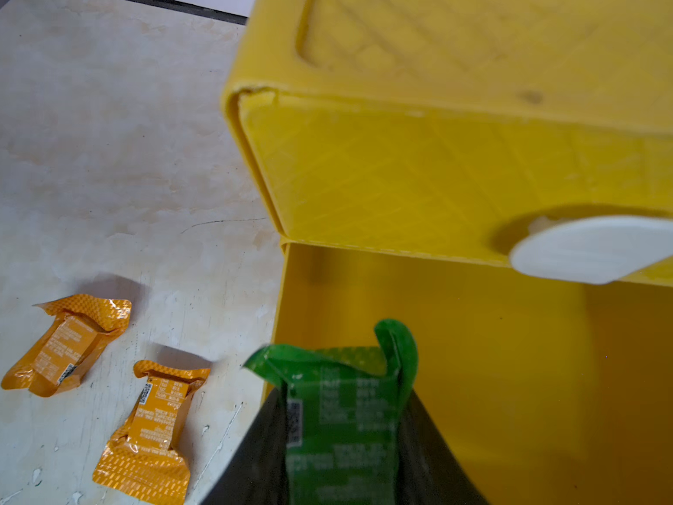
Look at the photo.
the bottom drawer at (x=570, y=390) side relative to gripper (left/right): right
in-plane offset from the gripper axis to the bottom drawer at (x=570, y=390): right by 13.3 cm, down by 6.2 cm
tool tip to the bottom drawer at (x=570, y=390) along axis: 5.2 cm
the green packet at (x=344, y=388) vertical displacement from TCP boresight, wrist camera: up by 1.9 cm
